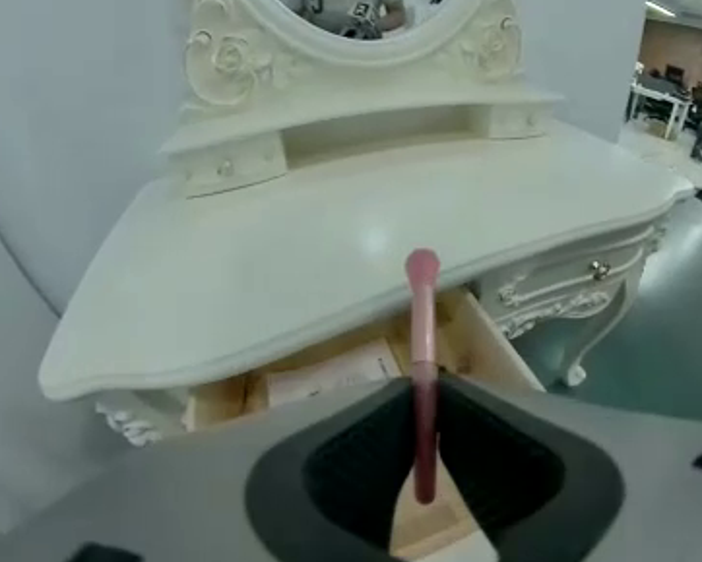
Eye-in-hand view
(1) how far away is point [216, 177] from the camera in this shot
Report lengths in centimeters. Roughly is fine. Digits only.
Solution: 42
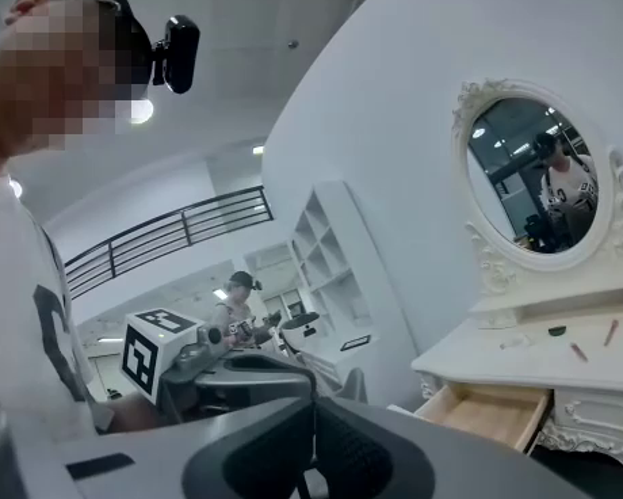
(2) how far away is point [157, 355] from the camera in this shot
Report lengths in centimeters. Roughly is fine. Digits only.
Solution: 13
